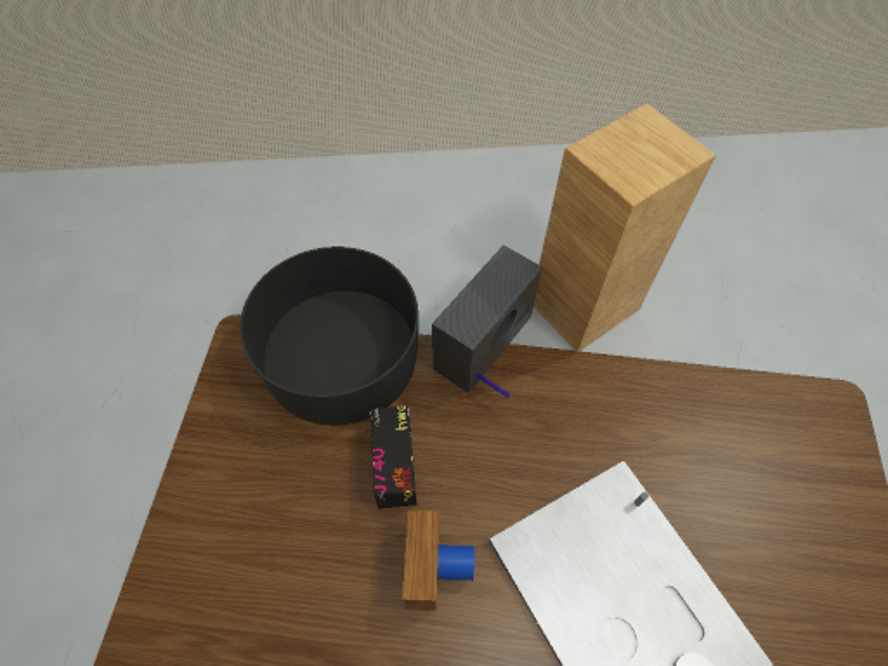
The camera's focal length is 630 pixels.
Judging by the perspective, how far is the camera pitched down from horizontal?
59 degrees
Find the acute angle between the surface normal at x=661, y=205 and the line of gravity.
90 degrees
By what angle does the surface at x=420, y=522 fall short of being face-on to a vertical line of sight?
0 degrees
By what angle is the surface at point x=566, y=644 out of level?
0 degrees
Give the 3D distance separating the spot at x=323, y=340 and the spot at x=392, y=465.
161 mm
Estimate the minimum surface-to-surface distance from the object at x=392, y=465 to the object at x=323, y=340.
7 mm
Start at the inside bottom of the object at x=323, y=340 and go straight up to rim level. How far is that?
64 mm
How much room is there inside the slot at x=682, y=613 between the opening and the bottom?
4 mm
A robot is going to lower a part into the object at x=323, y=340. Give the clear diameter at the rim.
150 mm
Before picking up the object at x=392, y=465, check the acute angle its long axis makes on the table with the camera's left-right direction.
84 degrees
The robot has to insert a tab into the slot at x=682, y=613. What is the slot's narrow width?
15 mm
